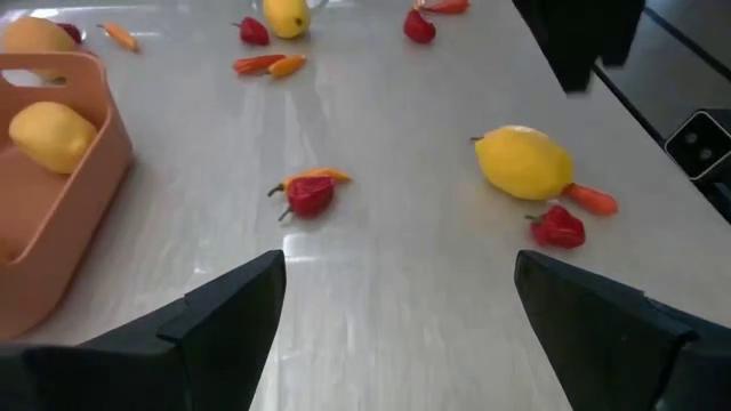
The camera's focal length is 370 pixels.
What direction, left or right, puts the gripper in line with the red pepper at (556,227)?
Right.
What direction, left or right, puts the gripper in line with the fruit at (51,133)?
Left.
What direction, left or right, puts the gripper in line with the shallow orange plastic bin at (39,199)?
Left.
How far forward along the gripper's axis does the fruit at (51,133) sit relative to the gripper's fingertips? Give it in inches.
6.9 in.
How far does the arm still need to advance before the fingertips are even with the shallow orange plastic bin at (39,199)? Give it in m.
0.175 m.
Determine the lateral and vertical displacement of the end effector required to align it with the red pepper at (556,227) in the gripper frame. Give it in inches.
Right: 4.5 in and down: 1.6 in.
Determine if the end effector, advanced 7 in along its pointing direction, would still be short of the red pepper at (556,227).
Nope.
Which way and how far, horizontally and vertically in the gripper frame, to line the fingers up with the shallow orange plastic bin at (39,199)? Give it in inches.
Left: 10.6 in and down: 1.4 in.
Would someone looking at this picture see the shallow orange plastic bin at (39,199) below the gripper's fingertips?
Nope.
